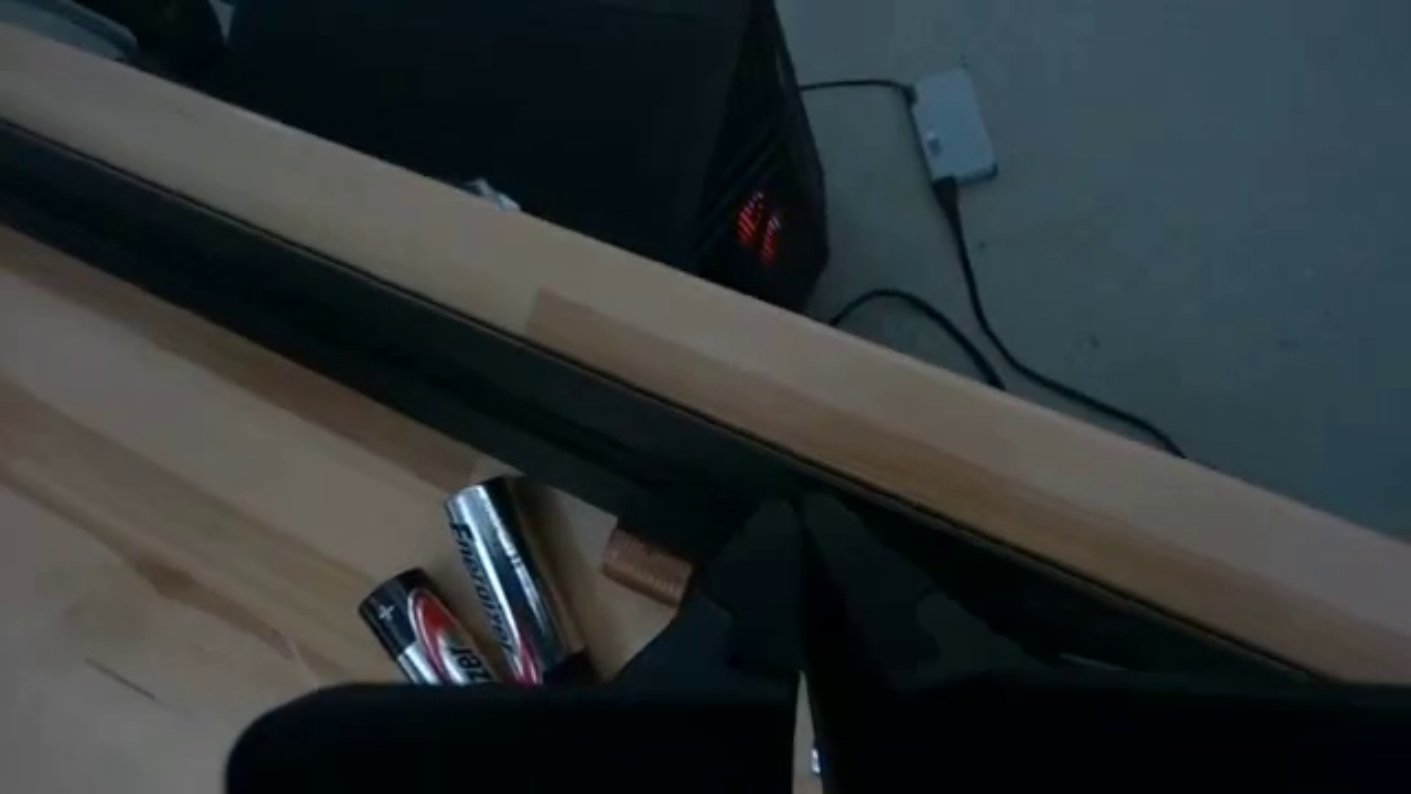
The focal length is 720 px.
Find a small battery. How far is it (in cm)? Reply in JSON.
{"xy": [419, 629], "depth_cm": 12.4}
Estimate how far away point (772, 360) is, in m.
0.11
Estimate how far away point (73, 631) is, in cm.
16.5
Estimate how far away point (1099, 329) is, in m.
0.75
